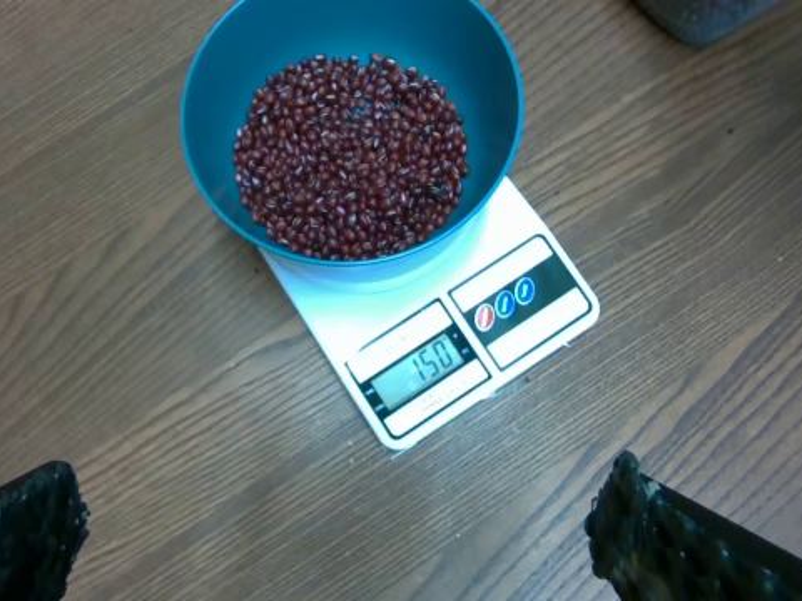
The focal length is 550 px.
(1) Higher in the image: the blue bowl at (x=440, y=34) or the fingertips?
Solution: the blue bowl at (x=440, y=34)
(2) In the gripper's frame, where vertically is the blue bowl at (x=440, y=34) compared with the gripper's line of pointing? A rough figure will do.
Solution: up by 74 millimeters
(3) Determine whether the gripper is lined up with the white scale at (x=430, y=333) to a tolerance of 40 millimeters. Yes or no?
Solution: no
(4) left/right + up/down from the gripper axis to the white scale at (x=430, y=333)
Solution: right by 48 millimeters / down by 84 millimeters
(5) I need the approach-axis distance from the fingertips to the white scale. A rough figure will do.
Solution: 208 millimeters
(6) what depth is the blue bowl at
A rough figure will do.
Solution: 298 millimeters
